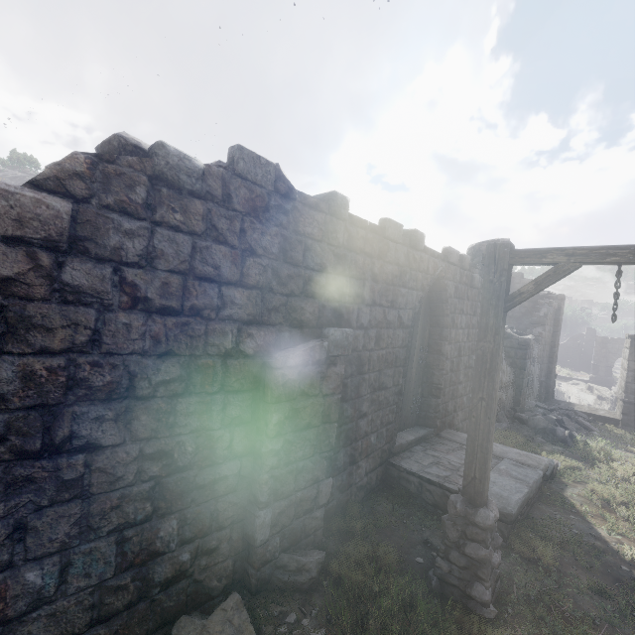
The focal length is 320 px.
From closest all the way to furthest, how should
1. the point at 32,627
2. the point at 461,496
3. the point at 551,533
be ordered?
the point at 32,627
the point at 461,496
the point at 551,533

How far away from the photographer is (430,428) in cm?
841

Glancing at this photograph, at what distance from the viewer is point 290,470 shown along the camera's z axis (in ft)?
13.9

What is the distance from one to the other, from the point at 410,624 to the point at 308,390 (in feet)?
9.47

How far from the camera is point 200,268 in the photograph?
11.0ft

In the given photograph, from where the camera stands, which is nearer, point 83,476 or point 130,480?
point 83,476

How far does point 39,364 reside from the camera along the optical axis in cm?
246

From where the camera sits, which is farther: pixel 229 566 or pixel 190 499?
pixel 229 566

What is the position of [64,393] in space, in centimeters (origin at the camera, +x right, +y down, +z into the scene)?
(-206, 62, 259)

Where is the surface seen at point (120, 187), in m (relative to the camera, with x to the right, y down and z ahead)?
(-1.73, -1.14, 2.78)

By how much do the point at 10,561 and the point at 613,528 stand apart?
9364 millimetres

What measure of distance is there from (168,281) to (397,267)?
14.2ft

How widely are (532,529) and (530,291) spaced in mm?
4906

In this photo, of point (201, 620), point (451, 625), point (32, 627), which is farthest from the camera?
point (451, 625)

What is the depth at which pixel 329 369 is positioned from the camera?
15.0 feet

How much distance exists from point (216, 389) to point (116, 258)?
168 cm

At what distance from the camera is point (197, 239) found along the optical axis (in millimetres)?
3293

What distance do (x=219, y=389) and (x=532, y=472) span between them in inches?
276

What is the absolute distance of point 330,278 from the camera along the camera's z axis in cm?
476

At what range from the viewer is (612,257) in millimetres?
3541

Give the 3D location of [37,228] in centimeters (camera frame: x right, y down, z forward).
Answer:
(-210, -67, 238)

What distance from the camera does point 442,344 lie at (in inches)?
328

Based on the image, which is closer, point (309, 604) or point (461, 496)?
point (309, 604)
